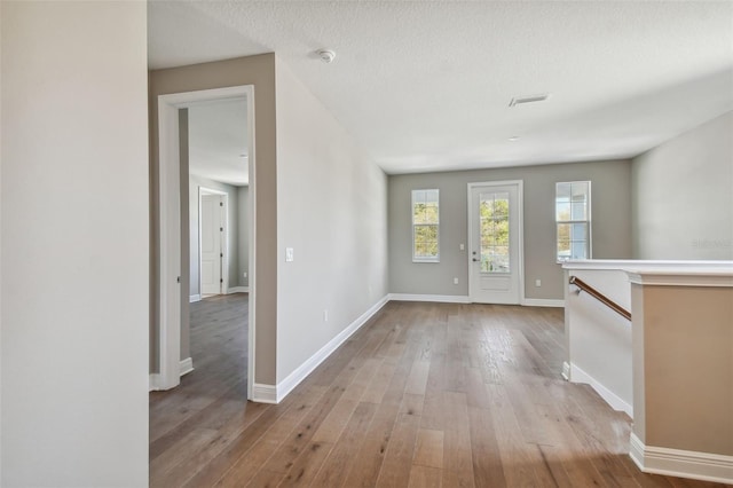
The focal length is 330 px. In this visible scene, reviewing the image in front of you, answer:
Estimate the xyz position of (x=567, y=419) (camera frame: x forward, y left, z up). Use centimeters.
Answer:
(219, -135, -118)

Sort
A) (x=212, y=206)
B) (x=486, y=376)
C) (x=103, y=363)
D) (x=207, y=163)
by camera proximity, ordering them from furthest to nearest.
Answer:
(x=212, y=206), (x=207, y=163), (x=486, y=376), (x=103, y=363)

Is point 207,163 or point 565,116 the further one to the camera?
point 207,163

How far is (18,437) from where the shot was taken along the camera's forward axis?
36.2 inches

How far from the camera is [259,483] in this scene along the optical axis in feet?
5.25

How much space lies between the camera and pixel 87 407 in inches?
43.7

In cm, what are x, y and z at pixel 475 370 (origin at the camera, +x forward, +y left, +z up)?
(304, -102, -118)

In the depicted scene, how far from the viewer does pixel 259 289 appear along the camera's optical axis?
96.9 inches

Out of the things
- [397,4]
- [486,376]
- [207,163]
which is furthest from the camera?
[207,163]

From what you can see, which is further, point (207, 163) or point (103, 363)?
point (207, 163)

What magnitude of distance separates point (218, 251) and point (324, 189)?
17.6 feet

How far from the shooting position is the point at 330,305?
3561 millimetres

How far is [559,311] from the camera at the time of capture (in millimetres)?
5660

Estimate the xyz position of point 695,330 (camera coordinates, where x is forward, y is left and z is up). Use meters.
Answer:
(1.68, -1.70, -0.45)

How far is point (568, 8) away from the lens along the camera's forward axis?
197 cm

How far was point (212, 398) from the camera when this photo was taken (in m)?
2.50

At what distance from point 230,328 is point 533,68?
4.63m

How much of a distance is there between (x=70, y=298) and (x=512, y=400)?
269cm

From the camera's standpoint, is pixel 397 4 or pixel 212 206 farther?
pixel 212 206

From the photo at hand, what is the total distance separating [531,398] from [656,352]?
1.04 m

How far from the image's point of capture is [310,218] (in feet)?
10.0

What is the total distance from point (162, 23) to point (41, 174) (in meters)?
1.68

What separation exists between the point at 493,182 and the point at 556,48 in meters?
4.00
